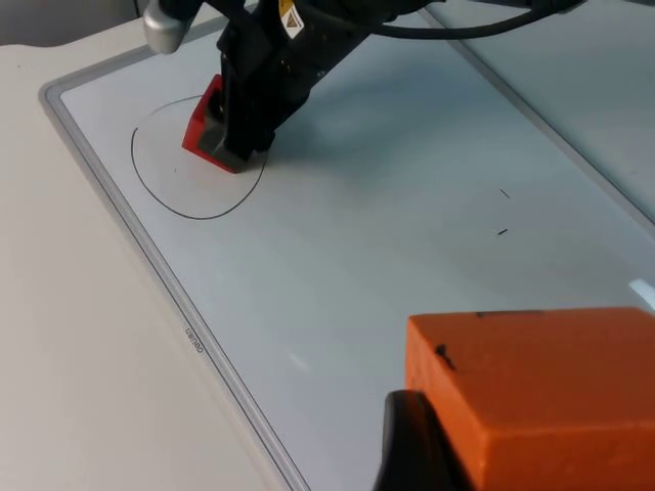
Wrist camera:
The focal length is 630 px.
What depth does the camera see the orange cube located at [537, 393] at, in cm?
10.2 cm
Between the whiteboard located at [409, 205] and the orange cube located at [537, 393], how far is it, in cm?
45.1 cm
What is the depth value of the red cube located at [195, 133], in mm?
505 mm
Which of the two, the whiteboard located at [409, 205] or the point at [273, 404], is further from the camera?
the whiteboard located at [409, 205]
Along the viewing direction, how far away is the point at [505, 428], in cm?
9.3 cm
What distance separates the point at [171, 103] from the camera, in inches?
23.1 in
